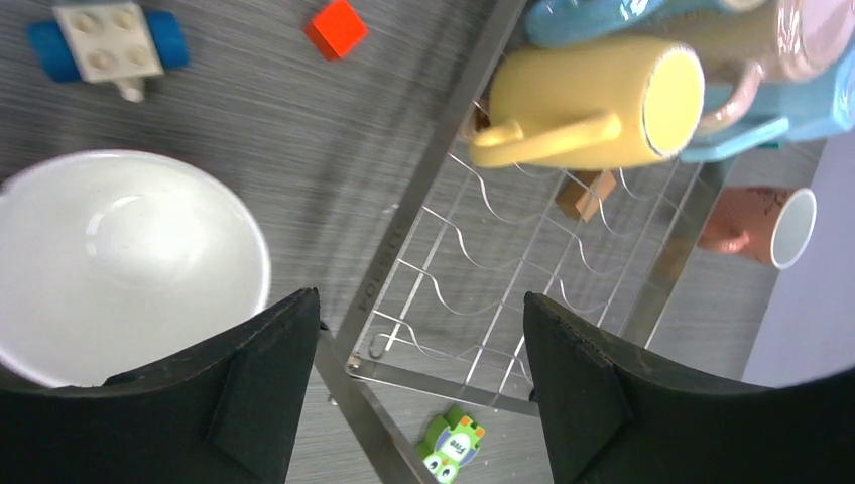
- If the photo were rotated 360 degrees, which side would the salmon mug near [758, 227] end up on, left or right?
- Right
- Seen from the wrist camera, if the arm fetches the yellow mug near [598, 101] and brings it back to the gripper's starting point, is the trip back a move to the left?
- Yes
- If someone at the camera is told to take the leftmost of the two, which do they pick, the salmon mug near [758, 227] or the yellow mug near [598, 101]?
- The yellow mug
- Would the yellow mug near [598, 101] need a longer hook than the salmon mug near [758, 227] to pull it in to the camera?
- No
